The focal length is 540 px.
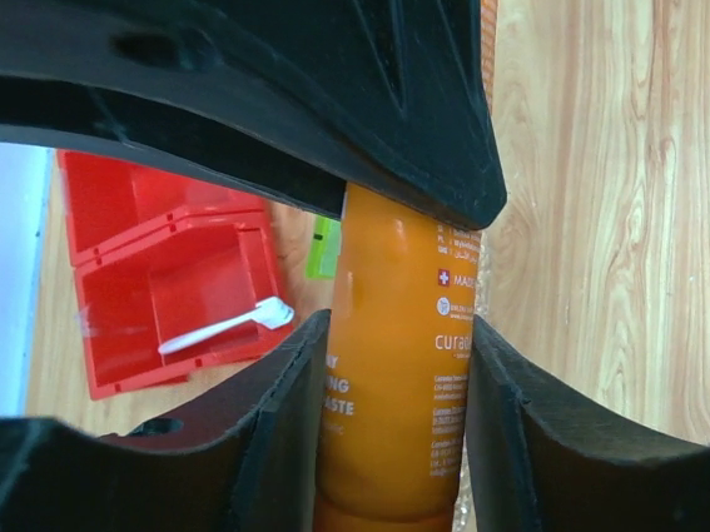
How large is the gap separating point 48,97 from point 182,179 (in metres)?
0.51

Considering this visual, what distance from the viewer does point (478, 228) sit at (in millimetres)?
106

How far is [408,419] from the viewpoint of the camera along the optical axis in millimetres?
102

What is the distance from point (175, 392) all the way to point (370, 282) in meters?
0.49

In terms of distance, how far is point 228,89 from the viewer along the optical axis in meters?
0.06

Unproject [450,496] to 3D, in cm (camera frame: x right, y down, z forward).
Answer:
(1.9, 4.6, 10.8)

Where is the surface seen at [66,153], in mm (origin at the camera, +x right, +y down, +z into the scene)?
(-268, -106, 527)

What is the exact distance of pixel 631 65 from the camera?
14.64 inches

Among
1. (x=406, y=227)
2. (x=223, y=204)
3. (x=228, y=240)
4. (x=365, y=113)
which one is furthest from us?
(x=228, y=240)

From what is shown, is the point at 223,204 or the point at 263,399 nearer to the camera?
the point at 263,399

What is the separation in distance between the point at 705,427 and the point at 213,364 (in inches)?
13.88

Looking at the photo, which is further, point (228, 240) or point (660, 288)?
point (228, 240)

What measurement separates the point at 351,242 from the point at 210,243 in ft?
1.36

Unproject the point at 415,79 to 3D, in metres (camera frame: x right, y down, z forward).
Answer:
(0.009, -0.029, 0.083)

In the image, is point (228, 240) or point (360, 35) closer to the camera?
point (360, 35)

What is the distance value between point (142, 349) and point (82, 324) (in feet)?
0.20

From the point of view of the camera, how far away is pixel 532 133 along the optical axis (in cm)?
40.2

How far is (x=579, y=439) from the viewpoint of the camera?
2.62 inches

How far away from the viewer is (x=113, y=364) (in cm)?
50.1

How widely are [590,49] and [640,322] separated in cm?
20.4

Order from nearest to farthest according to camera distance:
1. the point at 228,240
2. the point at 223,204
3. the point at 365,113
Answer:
the point at 365,113
the point at 223,204
the point at 228,240

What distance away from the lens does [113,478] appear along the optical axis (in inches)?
1.59

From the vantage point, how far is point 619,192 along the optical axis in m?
0.37
